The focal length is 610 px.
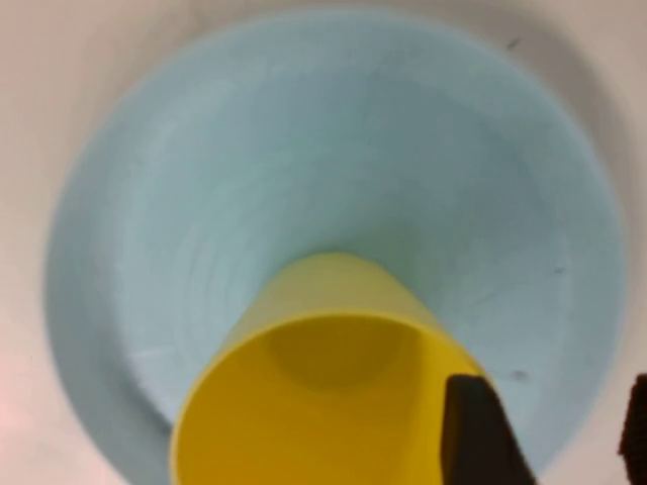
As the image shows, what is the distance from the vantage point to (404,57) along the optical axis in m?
0.217

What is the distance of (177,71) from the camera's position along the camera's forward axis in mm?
216

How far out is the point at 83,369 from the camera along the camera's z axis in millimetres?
246

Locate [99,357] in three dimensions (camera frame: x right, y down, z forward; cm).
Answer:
(-8.6, 4.3, 24.6)

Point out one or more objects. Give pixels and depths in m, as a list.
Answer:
- cup (312, 403): 0.239 m
- plate (202, 182): 0.232 m

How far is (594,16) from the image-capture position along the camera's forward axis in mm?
219

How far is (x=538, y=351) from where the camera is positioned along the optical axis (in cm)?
25.3

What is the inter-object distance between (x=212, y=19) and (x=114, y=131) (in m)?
0.053

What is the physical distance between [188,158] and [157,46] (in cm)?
4.0

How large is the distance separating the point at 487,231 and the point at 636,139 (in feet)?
0.211

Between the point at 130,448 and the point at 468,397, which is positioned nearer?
the point at 468,397

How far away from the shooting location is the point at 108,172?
226mm

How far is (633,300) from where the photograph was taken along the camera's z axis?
0.827 ft

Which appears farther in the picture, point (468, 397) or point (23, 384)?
point (23, 384)

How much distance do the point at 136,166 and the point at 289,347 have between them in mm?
92

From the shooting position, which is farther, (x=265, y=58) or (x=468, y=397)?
(x=265, y=58)

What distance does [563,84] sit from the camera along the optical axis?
0.736ft

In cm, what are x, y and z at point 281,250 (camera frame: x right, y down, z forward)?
(-1.3, 0.0, 24.0)
